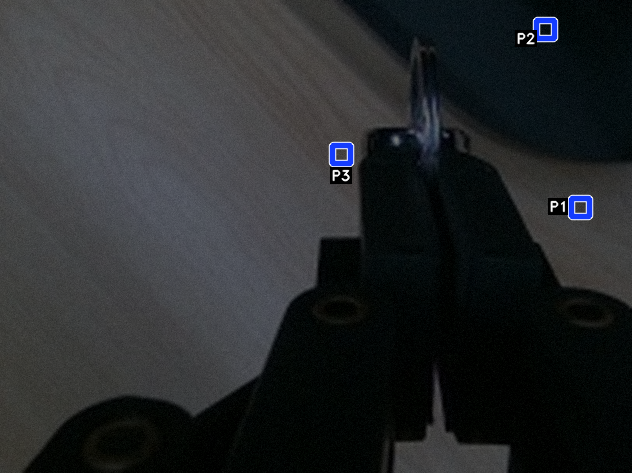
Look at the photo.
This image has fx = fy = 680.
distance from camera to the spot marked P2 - 8.9 inches
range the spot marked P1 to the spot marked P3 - 3.4 inches
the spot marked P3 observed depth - 9.6 inches
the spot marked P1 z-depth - 9.1 inches
